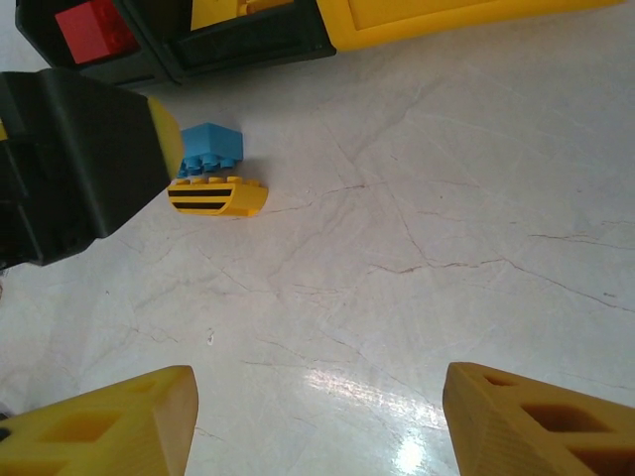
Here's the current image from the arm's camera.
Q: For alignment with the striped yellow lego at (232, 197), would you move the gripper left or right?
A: left
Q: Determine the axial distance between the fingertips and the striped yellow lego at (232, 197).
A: about 6.0 inches
